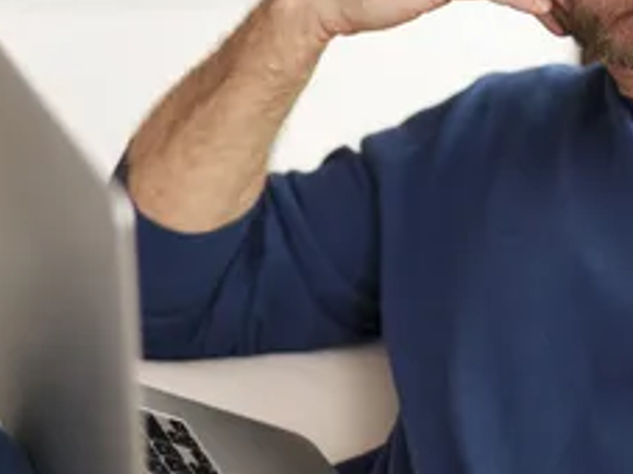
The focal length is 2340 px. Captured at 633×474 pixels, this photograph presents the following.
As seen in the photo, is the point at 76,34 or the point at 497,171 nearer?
the point at 497,171

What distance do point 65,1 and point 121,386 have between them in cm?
194

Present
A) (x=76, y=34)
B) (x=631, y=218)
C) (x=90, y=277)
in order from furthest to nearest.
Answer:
(x=76, y=34), (x=631, y=218), (x=90, y=277)

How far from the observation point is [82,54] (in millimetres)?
3101

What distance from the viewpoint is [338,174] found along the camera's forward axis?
6.70 feet

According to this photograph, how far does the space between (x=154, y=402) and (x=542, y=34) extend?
1.38 m

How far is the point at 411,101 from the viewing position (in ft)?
10.4

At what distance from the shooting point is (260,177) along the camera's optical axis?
2005 mm

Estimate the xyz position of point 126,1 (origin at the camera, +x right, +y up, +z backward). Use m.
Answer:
(-0.25, 0.31, -3.09)

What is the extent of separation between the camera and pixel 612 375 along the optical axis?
1733 mm

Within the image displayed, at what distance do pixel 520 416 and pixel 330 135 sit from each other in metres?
1.41

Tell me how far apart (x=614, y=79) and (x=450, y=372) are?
10.7 inches

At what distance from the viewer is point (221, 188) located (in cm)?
198

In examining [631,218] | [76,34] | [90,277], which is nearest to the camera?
[90,277]

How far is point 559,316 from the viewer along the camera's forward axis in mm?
1783

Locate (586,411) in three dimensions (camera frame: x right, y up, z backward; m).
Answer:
(0.20, -0.13, -1.74)

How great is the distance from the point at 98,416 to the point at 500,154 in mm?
707

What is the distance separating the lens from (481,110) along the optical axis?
6.51 feet

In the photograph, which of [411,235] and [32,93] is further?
[411,235]

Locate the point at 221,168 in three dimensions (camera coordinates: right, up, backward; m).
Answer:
(-0.08, 0.06, -1.97)

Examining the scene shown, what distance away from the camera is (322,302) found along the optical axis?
206 cm

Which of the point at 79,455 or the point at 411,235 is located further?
the point at 411,235

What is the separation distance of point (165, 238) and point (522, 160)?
12.5 inches
